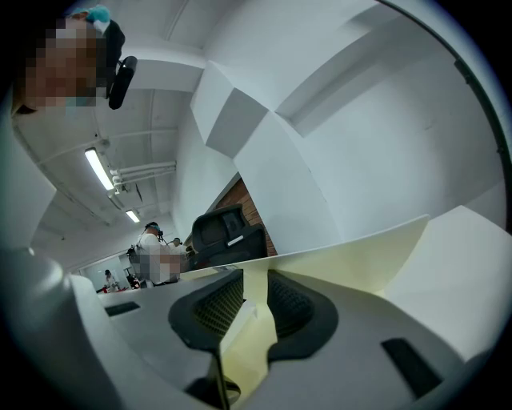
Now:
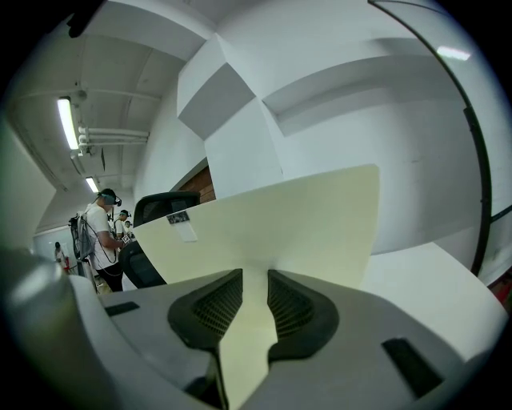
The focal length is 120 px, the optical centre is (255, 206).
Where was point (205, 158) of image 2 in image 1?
[237, 172]
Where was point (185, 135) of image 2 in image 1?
[212, 157]
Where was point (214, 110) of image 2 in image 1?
[235, 131]
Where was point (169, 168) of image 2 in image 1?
[204, 188]
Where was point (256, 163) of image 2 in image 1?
[285, 169]
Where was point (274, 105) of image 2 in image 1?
[285, 112]
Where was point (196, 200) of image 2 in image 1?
[239, 211]
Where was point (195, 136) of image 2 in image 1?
[223, 156]
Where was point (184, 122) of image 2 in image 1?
[211, 147]
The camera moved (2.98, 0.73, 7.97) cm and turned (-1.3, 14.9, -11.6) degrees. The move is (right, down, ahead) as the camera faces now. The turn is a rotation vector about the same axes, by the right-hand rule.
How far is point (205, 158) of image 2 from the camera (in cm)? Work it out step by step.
Match in image 1: (237, 172)
Lens distortion: small
With the camera's turn undone = (237, 172) rotated by (1.3, -14.9, 11.6) degrees = (211, 160)
Shift in x = 211 - 205 = 6 px, too small to triangulate
Depth by eye: about 76.6 cm
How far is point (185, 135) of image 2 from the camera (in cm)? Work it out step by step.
Match in image 1: (212, 157)
Lens distortion: too large to triangulate
Depth by eye: about 88.5 cm
